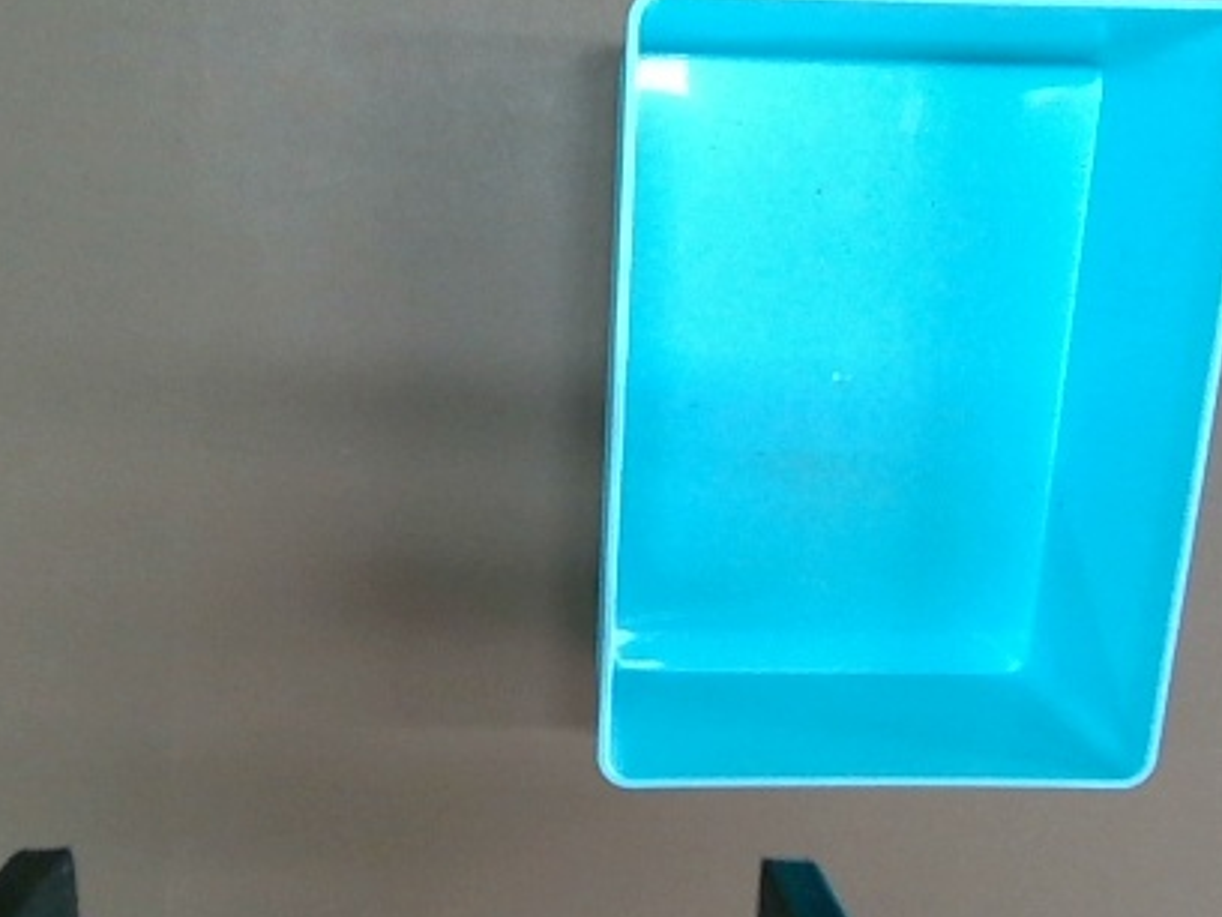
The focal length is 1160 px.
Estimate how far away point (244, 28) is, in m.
0.513
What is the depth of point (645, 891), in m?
0.611
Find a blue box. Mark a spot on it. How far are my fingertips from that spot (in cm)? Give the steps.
Where the fingertips would meet: pixel (428, 888), depth ≈ 16.4 cm
Blue box: pixel (1172, 373), depth ≈ 47.2 cm
Ahead = object depth - fingertip depth = 47.2 - 16.4 = 30.8 cm
Right of the fingertips ≈ 28.5 cm
Down from the fingertips ≈ -9.8 cm
Straight-line distance = √(ahead² + right² + down²) = √(30.8² + 28.5² + (-9.8)²) = 43.1 cm
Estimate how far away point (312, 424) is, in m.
0.552
